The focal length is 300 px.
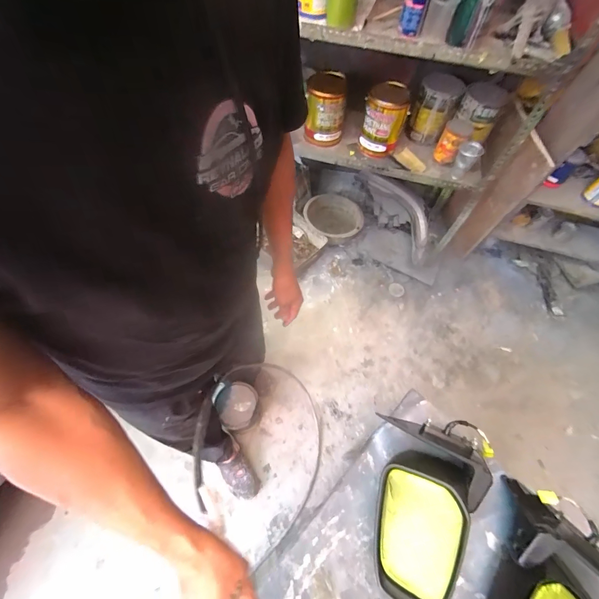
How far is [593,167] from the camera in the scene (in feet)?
4.206

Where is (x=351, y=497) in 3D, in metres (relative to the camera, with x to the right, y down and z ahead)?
(0.107, 0.405, 0.617)

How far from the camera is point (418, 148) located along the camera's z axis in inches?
49.38

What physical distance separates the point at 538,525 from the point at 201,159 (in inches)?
29.40

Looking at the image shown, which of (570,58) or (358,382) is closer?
(570,58)

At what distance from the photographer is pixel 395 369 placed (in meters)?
1.352

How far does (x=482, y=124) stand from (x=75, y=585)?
2154mm

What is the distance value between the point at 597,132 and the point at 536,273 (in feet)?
2.500

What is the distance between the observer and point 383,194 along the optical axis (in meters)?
1.510

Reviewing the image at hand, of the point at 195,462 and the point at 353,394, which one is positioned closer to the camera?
the point at 195,462

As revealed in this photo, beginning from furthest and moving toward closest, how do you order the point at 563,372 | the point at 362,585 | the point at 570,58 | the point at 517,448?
1. the point at 563,372
2. the point at 517,448
3. the point at 570,58
4. the point at 362,585

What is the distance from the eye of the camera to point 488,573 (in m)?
0.571

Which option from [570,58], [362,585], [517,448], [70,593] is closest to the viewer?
[362,585]

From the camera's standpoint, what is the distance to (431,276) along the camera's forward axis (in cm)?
152.0

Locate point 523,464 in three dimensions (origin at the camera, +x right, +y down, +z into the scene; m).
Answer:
(0.881, 0.647, 1.184)

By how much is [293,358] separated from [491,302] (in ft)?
3.399

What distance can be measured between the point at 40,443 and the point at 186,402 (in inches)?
12.30

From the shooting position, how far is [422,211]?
4.842 feet

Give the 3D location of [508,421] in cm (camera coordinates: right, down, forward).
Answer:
(87.3, 51.1, 126.2)

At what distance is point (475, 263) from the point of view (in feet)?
5.338

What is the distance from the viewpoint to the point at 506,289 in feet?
5.041

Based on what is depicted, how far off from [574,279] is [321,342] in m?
1.308
